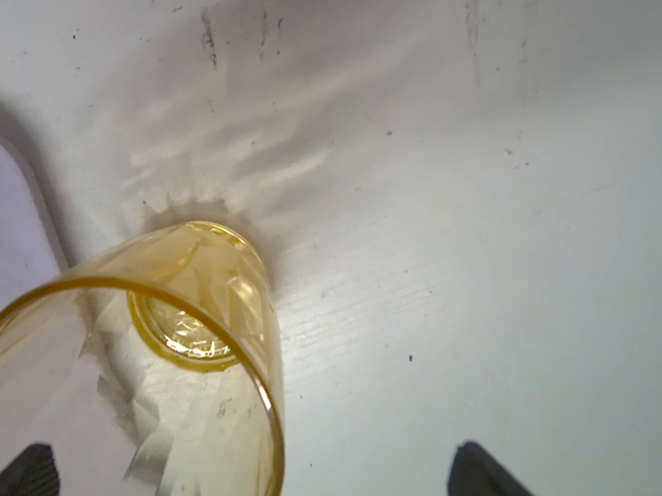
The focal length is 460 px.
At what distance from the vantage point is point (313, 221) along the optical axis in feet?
0.612

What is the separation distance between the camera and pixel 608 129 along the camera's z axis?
181 mm

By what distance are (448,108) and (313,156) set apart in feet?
0.172

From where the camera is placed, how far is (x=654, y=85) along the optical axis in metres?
0.177

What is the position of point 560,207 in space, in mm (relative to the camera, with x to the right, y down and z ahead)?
(84, -16, 189)

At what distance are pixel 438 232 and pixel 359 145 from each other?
0.045 meters

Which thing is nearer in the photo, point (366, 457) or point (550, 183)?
point (550, 183)

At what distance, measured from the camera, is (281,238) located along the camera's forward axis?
188 millimetres

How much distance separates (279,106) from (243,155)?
0.90 inches

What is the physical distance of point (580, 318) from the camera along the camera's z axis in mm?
202

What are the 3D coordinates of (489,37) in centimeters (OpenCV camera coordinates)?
(5.5, -7.1, 17.0)

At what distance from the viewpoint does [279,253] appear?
19.0cm

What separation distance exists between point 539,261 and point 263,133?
117mm

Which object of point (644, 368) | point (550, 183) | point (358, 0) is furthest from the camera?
point (644, 368)

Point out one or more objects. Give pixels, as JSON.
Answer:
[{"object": "amber glass", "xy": [127, 440]}]

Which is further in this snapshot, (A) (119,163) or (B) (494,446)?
(B) (494,446)

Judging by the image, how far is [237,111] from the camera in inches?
6.80

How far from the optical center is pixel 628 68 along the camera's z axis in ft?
0.576
